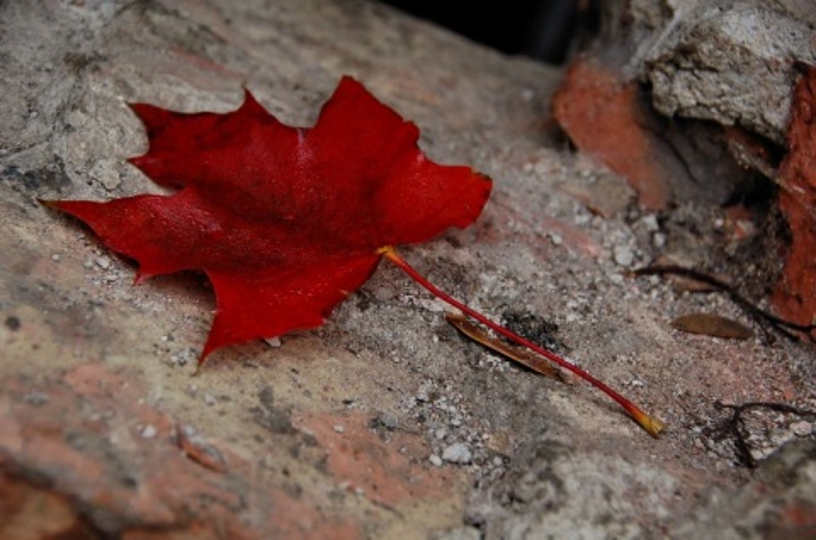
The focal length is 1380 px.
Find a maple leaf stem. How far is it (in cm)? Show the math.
Location: (549, 355)
Opposite edges: (379, 250), (662, 430)
Apparent size = √((662 − 379)² + (430 − 250)²) = 335 px
Actual size ≈ 6.2 cm
Depth = focal length × actual size ÷ apparent size = 1380 × 6.2 ÷ 335 = 25.5 cm
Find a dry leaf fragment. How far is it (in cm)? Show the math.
Location: (713, 326)
Opposite edges: (674, 320), (752, 333)
Apparent size = √((752 − 674)² + (333 − 320)²) = 79 px
Actual size ≈ 1.6 cm
Depth = focal length × actual size ÷ apparent size = 1380 × 1.6 ÷ 79 = 27.9 cm
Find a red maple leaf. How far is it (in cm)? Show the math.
Location: (293, 214)
Opposite edges: (53, 204), (660, 423)
Apparent size = √((660 − 53)² + (423 − 204)²) = 645 px
Actual size ≈ 12.6 cm
Depth = focal length × actual size ÷ apparent size = 1380 × 12.6 ÷ 645 = 27.0 cm
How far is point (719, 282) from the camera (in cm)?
29.4
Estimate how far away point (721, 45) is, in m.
0.285
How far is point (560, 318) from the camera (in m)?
0.279
